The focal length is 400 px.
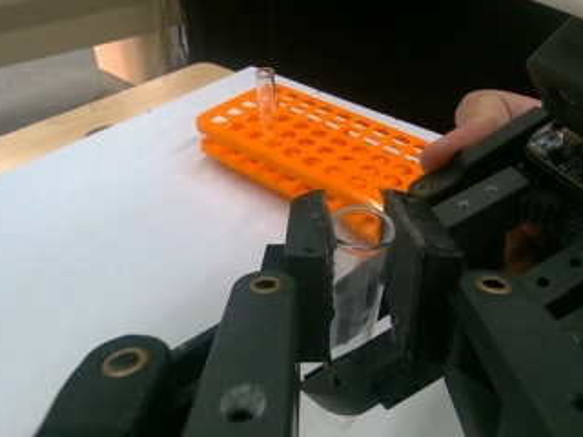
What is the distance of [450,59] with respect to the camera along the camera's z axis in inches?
38.78

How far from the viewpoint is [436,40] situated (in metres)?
0.988

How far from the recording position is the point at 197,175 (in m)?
0.402

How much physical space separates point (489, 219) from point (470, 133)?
3.2cm

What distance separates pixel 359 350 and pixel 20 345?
247 millimetres

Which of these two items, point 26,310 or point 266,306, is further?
point 26,310

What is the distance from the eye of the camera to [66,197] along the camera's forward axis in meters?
0.366

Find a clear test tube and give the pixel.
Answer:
(357,281)

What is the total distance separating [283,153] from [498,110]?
22.7 cm

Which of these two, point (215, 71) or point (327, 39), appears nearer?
point (215, 71)

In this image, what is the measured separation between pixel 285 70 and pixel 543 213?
135.3 centimetres

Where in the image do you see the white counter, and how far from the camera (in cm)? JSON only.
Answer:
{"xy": [95, 239], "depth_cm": 33.0}

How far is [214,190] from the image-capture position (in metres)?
0.386

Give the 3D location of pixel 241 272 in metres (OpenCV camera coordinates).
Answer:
(-0.039, 0.042, 0.312)

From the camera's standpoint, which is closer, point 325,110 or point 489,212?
point 489,212

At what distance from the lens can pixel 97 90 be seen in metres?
1.969

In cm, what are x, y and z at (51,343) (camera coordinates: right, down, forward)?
(-15.3, 8.0, 26.1)

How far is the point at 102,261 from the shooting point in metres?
0.314

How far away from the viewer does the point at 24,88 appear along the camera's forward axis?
194.4 centimetres

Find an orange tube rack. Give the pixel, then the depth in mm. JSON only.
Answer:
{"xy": [330, 148], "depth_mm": 363}
